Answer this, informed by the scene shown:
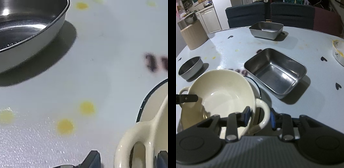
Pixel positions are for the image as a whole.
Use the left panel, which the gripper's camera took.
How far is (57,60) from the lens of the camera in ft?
0.79

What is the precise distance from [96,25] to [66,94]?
10.0cm

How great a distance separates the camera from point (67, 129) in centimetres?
20.4

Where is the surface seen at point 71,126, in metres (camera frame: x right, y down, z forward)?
(-0.012, 0.036, 0.206)

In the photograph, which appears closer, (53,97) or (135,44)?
(53,97)

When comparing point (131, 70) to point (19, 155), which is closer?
point (19, 155)

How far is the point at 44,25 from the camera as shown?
0.822 ft

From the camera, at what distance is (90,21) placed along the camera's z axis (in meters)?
0.28

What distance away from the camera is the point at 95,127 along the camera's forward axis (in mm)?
208

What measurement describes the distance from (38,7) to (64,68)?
0.07 metres

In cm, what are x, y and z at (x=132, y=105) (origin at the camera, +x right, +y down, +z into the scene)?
(4.6, 2.1, 22.4)

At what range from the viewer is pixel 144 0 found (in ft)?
1.06

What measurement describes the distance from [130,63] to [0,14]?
15.0 cm

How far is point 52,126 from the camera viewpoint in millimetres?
203

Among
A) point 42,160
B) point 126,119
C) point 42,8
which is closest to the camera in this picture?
point 42,160

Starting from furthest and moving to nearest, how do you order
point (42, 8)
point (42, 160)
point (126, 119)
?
point (42, 8)
point (126, 119)
point (42, 160)

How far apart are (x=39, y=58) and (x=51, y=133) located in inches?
3.14

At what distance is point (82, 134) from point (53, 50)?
9.4cm

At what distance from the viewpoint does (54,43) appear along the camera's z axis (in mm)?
254

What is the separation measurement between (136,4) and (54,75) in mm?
164

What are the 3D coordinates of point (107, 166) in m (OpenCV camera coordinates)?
(0.018, 0.068, 0.190)

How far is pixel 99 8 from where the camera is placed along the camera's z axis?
295 mm

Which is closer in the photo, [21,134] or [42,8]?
[21,134]
